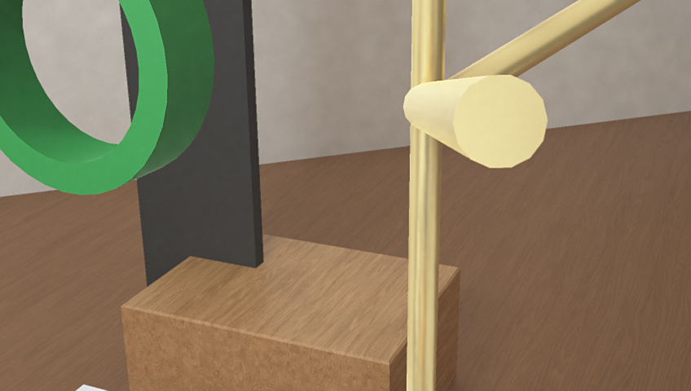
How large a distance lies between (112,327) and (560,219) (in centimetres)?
131.9

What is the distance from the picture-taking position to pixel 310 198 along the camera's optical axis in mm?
2891

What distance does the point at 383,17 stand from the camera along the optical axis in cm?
317.0

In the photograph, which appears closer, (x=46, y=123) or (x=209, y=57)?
(x=209, y=57)

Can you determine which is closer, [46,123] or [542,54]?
[542,54]

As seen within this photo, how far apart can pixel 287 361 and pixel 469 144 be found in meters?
1.494

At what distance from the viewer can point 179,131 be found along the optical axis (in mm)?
306

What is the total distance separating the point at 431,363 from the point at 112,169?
0.413 ft

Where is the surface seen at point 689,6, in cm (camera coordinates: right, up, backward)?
(133.1, 73.2, -358.5)

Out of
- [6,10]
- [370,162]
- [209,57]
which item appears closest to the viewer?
[209,57]

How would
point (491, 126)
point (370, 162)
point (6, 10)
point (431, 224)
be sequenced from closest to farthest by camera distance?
1. point (491, 126)
2. point (431, 224)
3. point (6, 10)
4. point (370, 162)

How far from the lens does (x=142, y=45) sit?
0.941 ft

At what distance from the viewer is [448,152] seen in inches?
129.68

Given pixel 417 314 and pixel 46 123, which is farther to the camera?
pixel 46 123

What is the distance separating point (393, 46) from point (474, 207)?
2.379 ft

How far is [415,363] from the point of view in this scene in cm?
26.5

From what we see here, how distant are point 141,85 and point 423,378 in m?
0.126

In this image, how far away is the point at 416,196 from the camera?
0.247 meters

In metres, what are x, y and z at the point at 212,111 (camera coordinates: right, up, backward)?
(-0.251, 0.159, -1.751)

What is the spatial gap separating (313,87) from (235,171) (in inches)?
56.45

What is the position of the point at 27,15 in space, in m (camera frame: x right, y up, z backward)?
(-0.954, 0.538, -2.780)

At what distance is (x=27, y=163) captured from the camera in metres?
0.331

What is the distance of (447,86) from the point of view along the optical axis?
150mm
